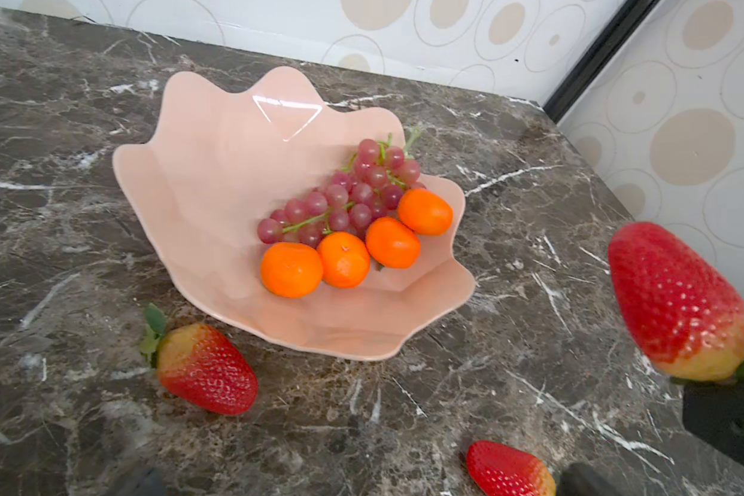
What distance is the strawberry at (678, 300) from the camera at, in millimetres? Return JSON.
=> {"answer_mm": 145}
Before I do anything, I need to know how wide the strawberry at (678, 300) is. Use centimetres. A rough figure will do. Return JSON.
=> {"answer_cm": 4}
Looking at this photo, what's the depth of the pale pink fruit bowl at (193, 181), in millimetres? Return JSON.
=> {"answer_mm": 293}
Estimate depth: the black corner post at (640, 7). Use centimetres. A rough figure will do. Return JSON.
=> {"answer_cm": 62}
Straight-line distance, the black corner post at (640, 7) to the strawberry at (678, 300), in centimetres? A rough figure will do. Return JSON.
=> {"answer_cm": 69}
